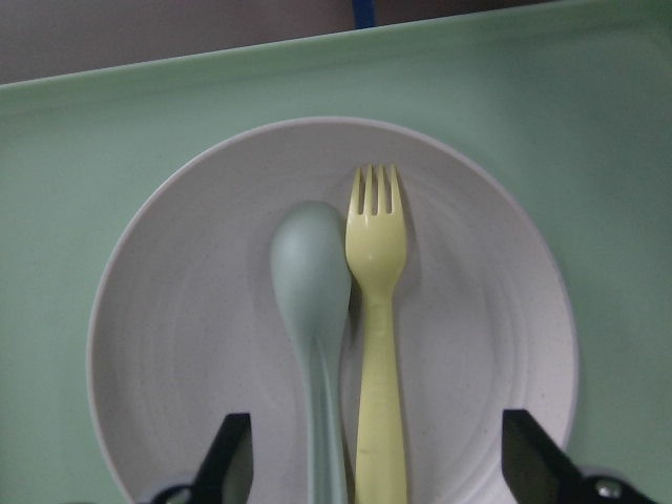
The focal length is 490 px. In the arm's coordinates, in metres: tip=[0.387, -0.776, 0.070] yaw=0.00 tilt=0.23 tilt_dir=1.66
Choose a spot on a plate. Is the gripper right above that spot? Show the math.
Plate: at (190, 349)
Going straight down, the gripper lands at: (369, 401)
Offset right in the image ≈ -0.081 m
Offset up in the image ≈ 0.023 m
Image right, in the arm's axes = (cos(yaw), sin(yaw)) = (cos(0.00), sin(0.00)) = (1.000, 0.000)
Image up, in the arm's axes = (-sin(yaw), cos(yaw)) = (0.000, 1.000)
Move = offset right · image right + offset up · image up = -0.081 · (1.000, 0.000) + 0.023 · (0.000, 1.000) = (-0.081, 0.023) m
Target = tip + move = (0.387, -0.776) + (-0.081, 0.023) = (0.306, -0.753) m
Length of the move = √((-0.081)² + 0.023²) = 0.084 m
Lined up (within 0.02 m)? 0.084 ≥ 0.02, so no
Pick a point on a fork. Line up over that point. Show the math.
Fork: at (374, 230)
Going straight down, the gripper lands at: (369, 401)
Offset right in the image ≈ 0.003 m
Offset up in the image ≈ 0.073 m
Image right, in the arm's axes = (cos(yaw), sin(yaw)) = (cos(0.00), sin(0.00)) = (1.000, 0.000)
Image up, in the arm's axes = (-sin(yaw), cos(yaw)) = (0.000, 1.000)
Move = offset right · image right + offset up · image up = 0.003 · (1.000, 0.000) + 0.073 · (0.000, 1.000) = (0.003, 0.073) m
Target = tip + move = (0.387, -0.776) + (0.003, 0.073) = (0.390, -0.703) m
Length of the move = √(0.003² + 0.073²) = 0.073 m
Already lined up (within 0.02 m)? 0.073 ≥ 0.02, so no
